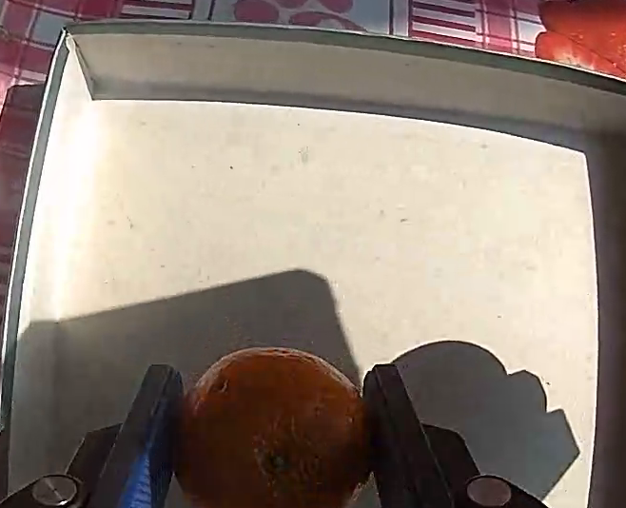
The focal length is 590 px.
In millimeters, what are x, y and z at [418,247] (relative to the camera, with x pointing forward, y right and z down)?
(182, 33, -2)

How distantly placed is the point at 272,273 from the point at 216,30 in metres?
0.073

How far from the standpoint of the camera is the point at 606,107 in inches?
6.96

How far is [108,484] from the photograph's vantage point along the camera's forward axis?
79mm

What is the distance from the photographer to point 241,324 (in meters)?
0.173

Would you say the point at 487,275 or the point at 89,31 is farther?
the point at 487,275

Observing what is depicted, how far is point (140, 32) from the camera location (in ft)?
0.504

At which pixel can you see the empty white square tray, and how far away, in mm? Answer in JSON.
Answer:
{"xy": [363, 66], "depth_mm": 169}

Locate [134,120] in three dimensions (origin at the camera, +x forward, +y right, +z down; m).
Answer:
(0.182, -0.058, -0.044)

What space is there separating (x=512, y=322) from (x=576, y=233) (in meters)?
0.040

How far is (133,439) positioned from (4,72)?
0.144m

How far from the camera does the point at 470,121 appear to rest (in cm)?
19.1

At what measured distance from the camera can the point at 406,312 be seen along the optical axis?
0.178 meters

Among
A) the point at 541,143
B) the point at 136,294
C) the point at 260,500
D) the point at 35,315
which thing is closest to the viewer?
the point at 260,500

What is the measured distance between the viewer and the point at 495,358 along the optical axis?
0.178 m

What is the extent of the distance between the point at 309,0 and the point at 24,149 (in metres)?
0.113

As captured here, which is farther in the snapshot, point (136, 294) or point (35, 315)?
point (136, 294)

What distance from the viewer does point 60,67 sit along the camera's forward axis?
150 millimetres
